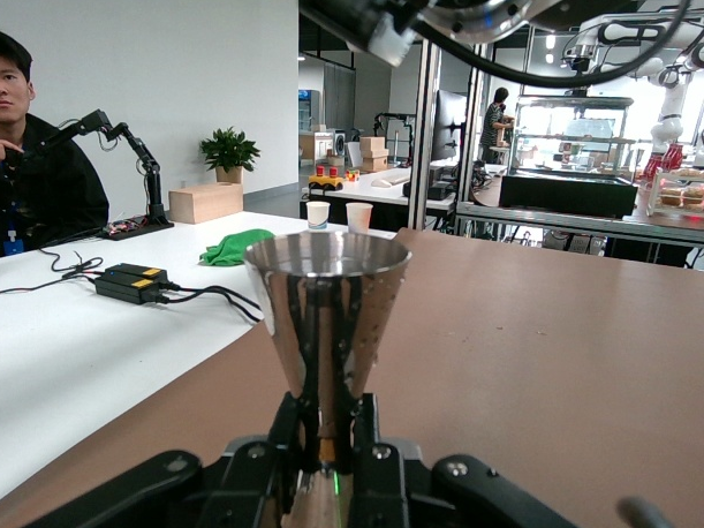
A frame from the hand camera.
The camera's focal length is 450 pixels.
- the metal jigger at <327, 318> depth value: 11.3 centimeters
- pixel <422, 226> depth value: 131.8 centimeters
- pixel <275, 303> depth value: 11.4 centimeters
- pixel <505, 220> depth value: 173.9 centimeters
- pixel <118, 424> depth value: 44.7 centimeters
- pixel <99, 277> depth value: 79.5 centimeters
